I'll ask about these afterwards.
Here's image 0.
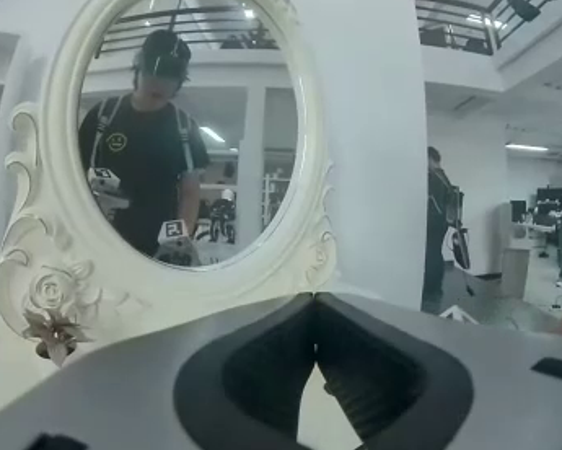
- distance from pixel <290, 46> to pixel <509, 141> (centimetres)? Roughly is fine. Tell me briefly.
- Best guess: 490cm.
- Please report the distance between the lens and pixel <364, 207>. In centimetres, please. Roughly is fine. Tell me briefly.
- It's roughly 83cm from the lens.
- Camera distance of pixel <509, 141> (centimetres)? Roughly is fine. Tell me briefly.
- Estimated at 313cm.
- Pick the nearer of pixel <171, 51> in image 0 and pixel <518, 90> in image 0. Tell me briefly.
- Pixel <171, 51> in image 0, it seems.
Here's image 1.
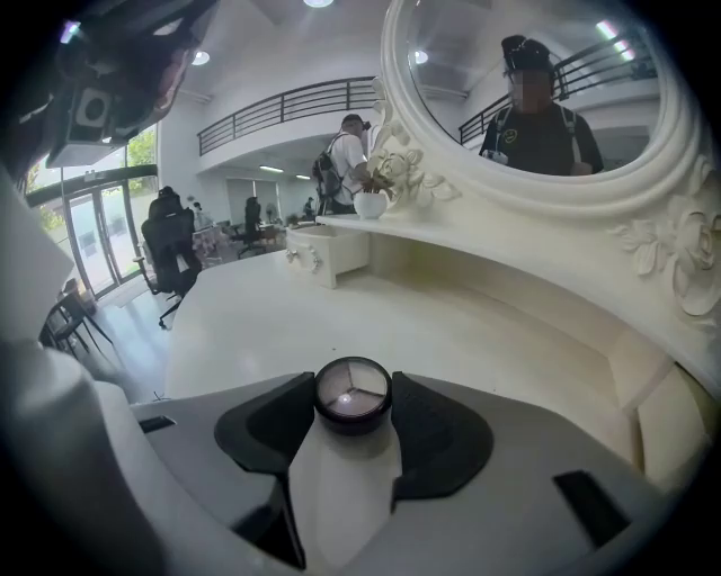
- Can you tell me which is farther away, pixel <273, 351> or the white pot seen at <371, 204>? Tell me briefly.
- The white pot seen at <371, 204>.
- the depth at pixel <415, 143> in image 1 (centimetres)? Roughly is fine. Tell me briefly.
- It's roughly 24cm from the lens.
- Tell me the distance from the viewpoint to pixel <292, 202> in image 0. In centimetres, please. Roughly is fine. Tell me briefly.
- It's about 56cm away.
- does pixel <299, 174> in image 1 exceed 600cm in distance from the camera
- no
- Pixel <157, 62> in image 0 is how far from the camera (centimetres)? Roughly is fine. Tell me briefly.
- 36cm, roughly.
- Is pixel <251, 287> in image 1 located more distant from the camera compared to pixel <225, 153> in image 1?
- no
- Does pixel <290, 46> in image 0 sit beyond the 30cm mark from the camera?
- yes
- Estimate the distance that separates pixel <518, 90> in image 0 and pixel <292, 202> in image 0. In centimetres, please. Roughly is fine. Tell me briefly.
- Close to 352cm.
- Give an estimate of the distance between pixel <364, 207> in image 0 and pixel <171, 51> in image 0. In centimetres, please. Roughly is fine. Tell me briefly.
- Roughly 73cm.
